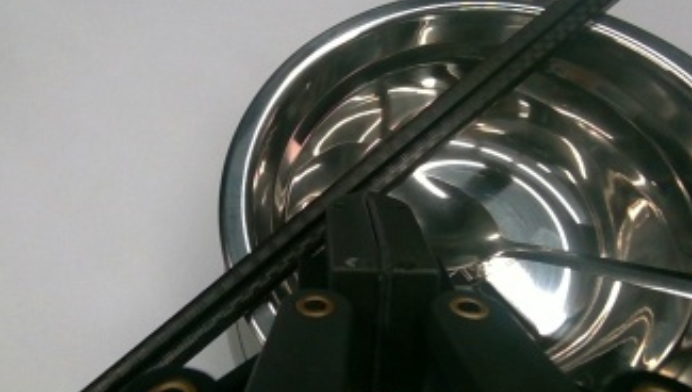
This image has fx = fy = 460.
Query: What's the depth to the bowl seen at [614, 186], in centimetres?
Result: 14.8
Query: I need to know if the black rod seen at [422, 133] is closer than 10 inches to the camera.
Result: Yes
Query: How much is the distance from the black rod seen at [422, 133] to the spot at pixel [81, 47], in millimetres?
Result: 198
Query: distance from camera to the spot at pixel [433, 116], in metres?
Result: 0.102
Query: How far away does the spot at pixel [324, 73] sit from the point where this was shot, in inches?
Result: 5.7
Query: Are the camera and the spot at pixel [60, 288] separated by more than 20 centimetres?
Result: No
